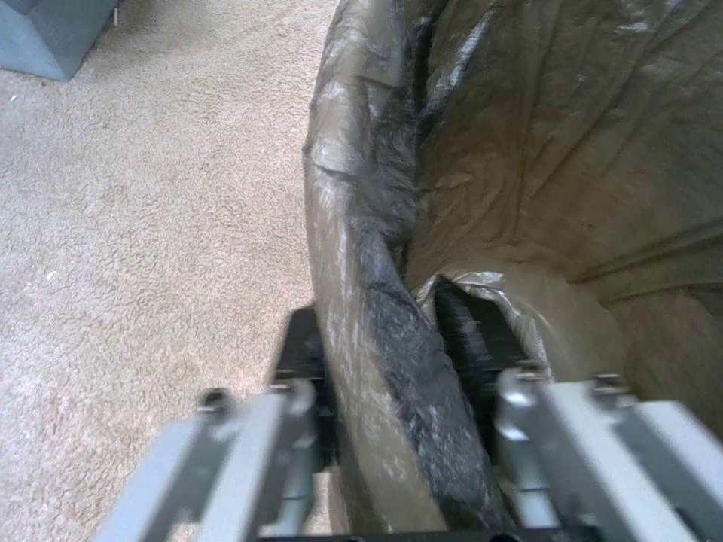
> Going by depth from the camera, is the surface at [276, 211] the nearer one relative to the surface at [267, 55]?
yes
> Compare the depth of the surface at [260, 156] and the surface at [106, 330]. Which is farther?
the surface at [260, 156]
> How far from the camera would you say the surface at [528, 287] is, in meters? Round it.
0.31 m
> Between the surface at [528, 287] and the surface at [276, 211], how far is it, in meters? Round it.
0.24 m
